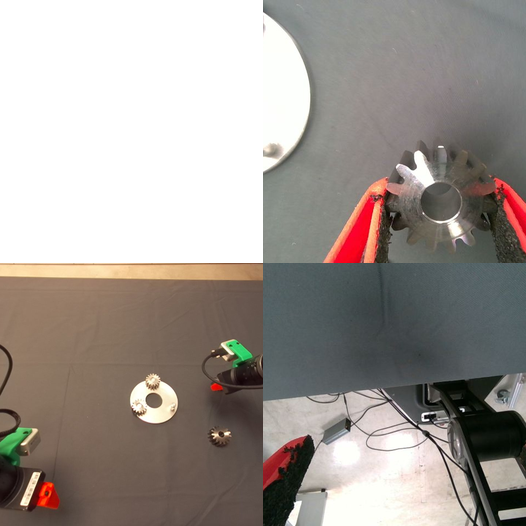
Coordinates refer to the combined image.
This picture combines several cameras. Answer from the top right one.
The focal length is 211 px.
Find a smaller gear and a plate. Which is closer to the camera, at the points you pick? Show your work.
Smaller gear: at (420, 183), depth ≈ 7.5 cm
Plate: at (280, 105), depth ≈ 16.0 cm
Depths: 7.5 < 16.0
Closer to the camera: smaller gear
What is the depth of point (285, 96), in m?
0.16
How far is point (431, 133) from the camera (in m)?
0.17
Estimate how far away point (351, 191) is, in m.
0.18
